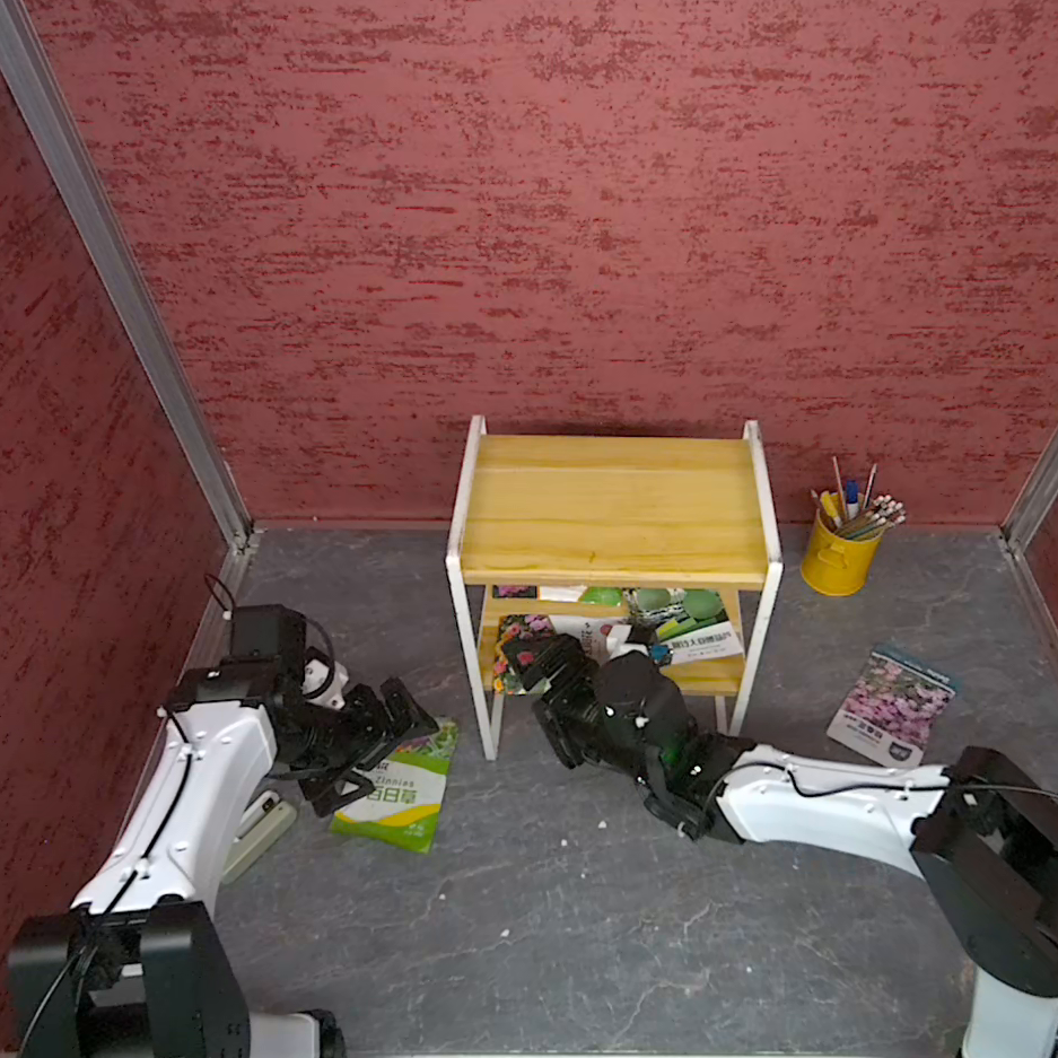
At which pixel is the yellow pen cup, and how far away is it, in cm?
(841, 554), 108.8 cm
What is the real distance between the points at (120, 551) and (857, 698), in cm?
92.0
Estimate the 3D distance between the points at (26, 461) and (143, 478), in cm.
21.2
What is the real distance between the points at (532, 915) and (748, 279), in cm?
76.1
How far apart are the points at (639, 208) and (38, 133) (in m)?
0.609
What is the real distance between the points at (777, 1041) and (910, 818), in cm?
40.3
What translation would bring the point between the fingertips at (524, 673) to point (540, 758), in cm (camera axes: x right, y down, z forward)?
0.8, 11.3, 13.0
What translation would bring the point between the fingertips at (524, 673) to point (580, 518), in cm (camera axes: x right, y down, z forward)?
6.0, -15.4, -8.2
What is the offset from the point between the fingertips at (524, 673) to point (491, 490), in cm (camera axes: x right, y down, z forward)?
-2.8, -18.5, -5.1
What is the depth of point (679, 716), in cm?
67.9
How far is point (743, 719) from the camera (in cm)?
89.5
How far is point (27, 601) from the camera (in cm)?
80.7
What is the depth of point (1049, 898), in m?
0.490
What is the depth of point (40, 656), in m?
0.829
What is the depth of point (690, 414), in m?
1.113
